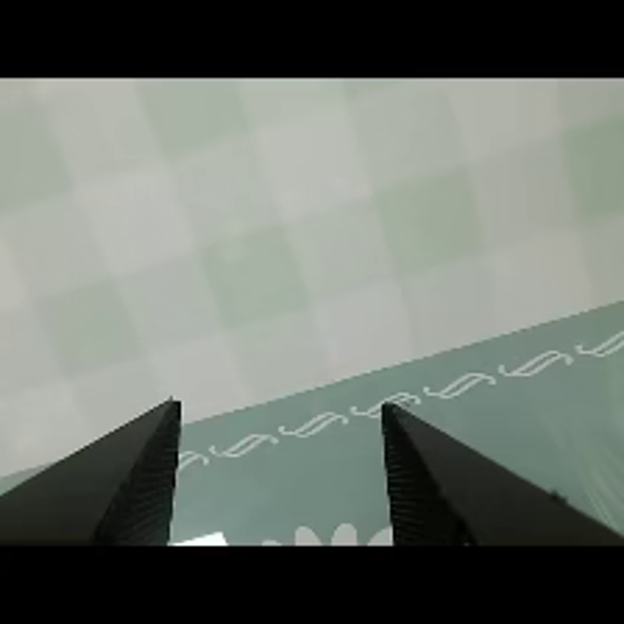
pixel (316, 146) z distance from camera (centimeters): 27.6
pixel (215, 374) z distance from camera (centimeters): 31.2
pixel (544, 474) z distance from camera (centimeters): 32.8
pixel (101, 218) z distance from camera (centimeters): 28.7
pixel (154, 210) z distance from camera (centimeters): 28.6
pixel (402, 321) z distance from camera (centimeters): 30.2
